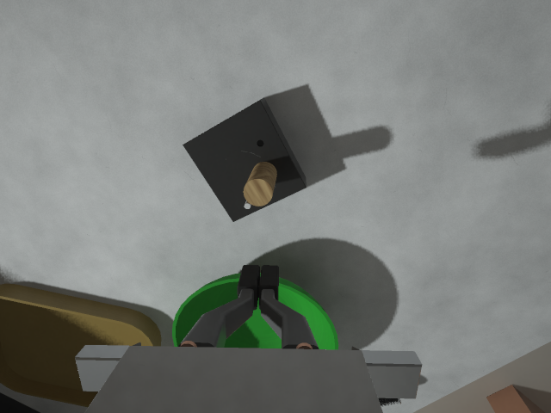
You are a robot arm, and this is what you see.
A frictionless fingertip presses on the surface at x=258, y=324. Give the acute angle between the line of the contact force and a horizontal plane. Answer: 90°
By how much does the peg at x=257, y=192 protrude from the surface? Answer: 3.8 centimeters
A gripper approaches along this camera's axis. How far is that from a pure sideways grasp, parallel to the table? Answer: 65°
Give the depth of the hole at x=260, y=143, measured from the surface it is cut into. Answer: 0.4 centimeters
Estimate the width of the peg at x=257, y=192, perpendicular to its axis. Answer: 1.8 centimeters
